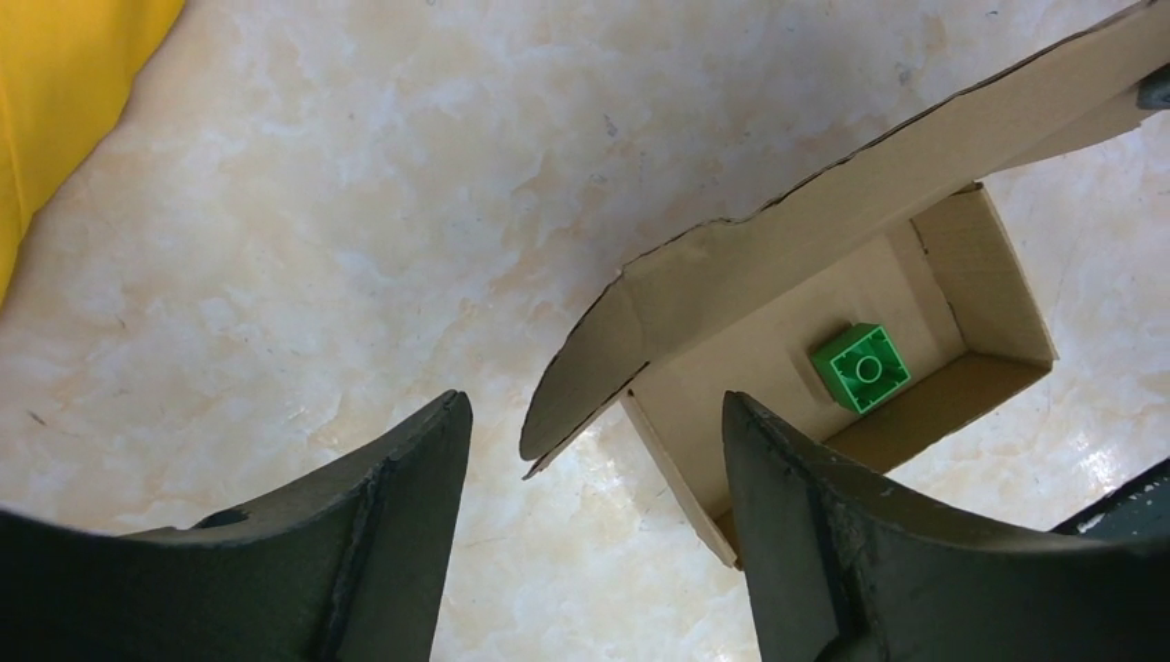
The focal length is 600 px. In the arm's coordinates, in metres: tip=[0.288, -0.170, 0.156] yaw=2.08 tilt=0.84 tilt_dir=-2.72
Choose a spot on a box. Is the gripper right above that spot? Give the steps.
Box: pixel (680, 316)
Going straight down, the gripper lands at: (568, 360)
Offset right in the picture ≈ 0.016 m
Offset up in the picture ≈ 0.023 m
Picture right, in the arm's axes = (cos(yaw), sin(yaw)) = (cos(2.08), sin(2.08)) = (-0.487, 0.873)
Picture up, in the arm's axes = (-sin(yaw), cos(yaw)) = (-0.873, -0.487)
Move = offset right * picture right + offset up * picture up = 0.016 * (-0.487, 0.873) + 0.023 * (-0.873, -0.487) = (-0.028, 0.003) m
Target = tip + move = (0.288, -0.170) + (-0.028, 0.003) = (0.260, -0.167) m
Length of the move = sqrt((-0.028)^2 + 0.003^2) = 0.028 m
Lined up (within 0.02 m)? 0.028 >= 0.02, so no
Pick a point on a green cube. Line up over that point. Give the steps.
Green cube: pixel (858, 364)
Going straight down, the gripper lands at: (568, 360)
Offset right in the picture ≈ 0.139 m
Offset up in the picture ≈ -0.002 m
Picture right, in the arm's axes = (cos(yaw), sin(yaw)) = (cos(2.08), sin(2.08)) = (-0.487, 0.873)
Picture up, in the arm's axes = (-sin(yaw), cos(yaw)) = (-0.873, -0.487)
Move = offset right * picture right + offset up * picture up = 0.139 * (-0.487, 0.873) + (-0.002) * (-0.873, -0.487) = (-0.066, 0.122) m
Target = tip + move = (0.288, -0.170) + (-0.066, 0.122) = (0.222, -0.048) m
Length of the move = sqrt((-0.066)^2 + 0.122^2) = 0.139 m
Lined up to begin with (within 0.02 m)? 0.139 >= 0.02, so no
